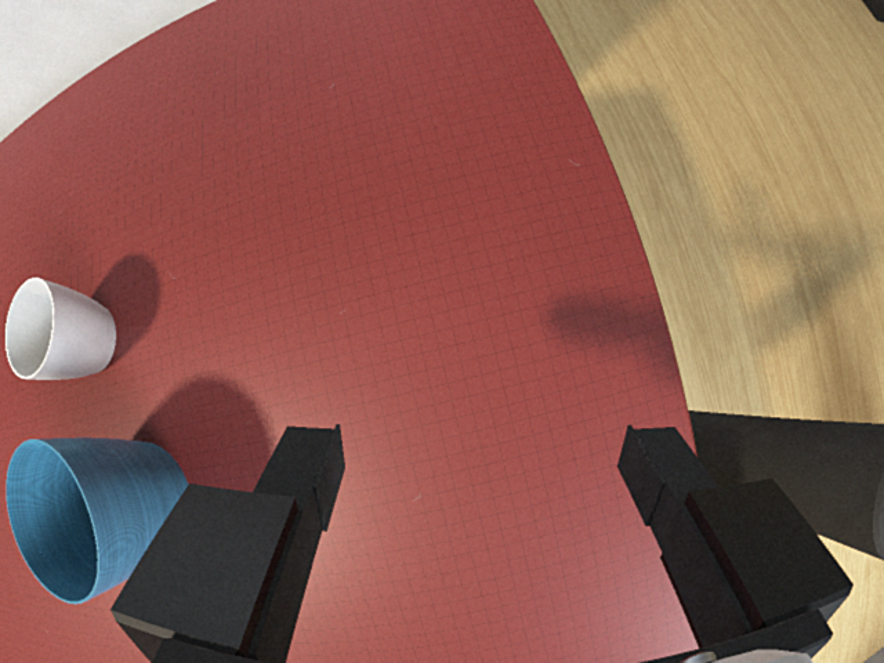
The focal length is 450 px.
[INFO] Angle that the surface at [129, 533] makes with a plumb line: 2 deg
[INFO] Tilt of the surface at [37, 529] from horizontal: 89 deg
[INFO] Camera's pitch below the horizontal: 82 deg
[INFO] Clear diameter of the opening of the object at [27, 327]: 54 millimetres
